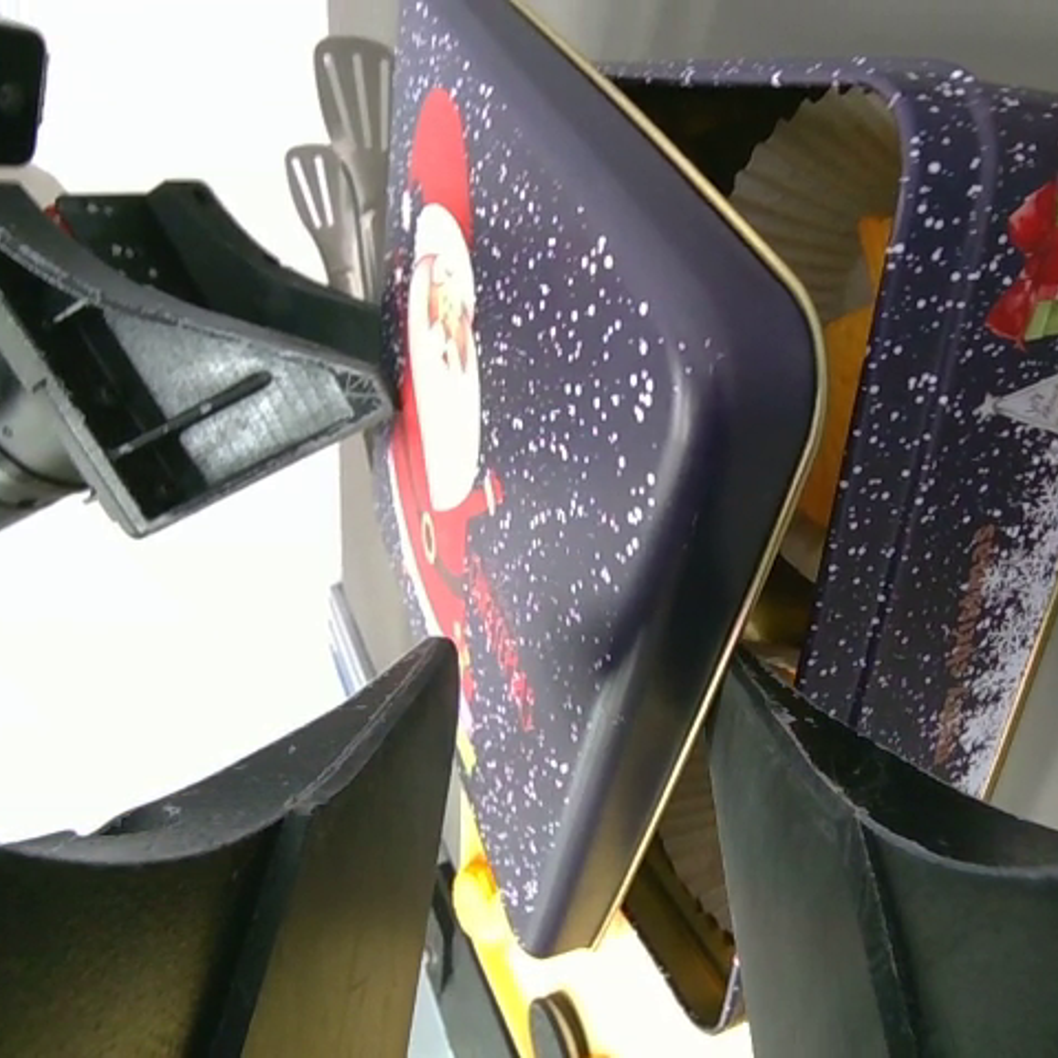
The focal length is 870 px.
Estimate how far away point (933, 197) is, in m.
0.112
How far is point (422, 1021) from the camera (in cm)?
67.1
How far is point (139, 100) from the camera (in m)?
0.599
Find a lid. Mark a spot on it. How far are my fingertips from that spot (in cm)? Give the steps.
Where the fingertips would meet: pixel (580, 653), depth ≈ 14.9 cm
Lid: pixel (594, 452), depth ≈ 12.3 cm
Ahead = object depth - fingertip depth = 12.3 - 14.9 = -2.6 cm
Right of the fingertips ≈ 0.3 cm
Down from the fingertips ≈ -3.2 cm
Distance = sqrt(ahead^2 + right^2 + down^2) = sqrt((-2.6)^2 + 0.3^2 + (-3.2)^2) = 4.1 cm
